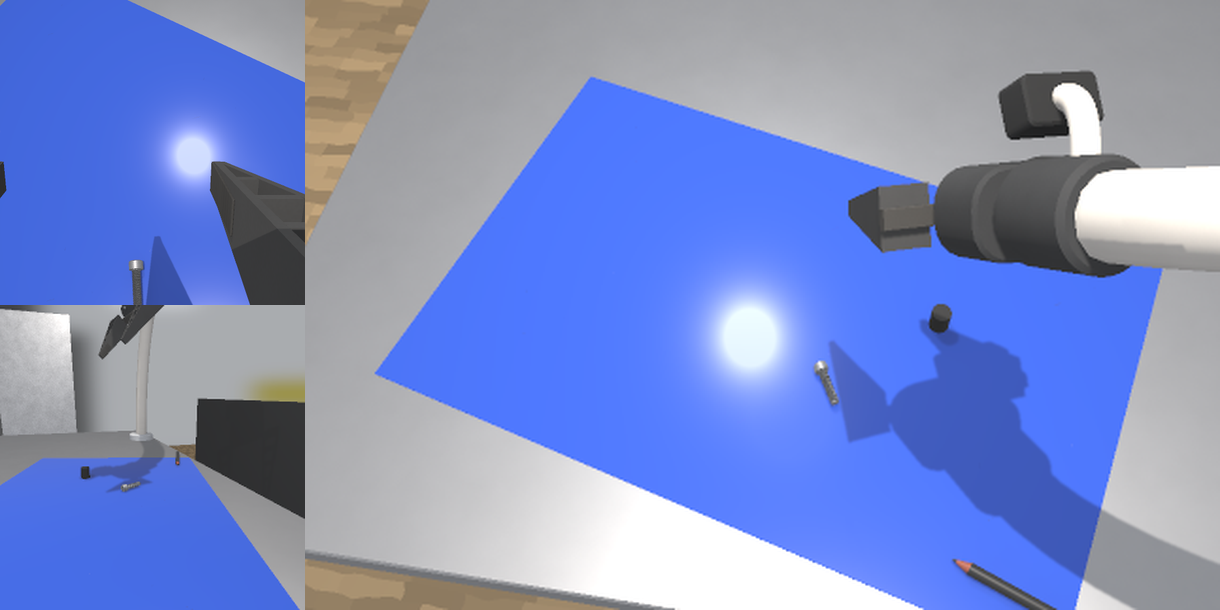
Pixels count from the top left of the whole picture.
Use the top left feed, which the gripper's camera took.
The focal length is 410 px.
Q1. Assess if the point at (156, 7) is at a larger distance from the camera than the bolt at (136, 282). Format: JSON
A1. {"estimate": true}

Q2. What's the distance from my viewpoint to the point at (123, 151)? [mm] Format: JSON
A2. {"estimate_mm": 417}

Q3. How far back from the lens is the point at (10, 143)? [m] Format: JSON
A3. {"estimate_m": 0.448}

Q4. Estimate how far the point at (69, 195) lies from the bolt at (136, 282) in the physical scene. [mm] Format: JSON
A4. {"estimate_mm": 113}

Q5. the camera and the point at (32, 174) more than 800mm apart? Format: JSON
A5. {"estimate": false}

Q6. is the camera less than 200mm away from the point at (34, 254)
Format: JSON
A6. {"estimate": false}

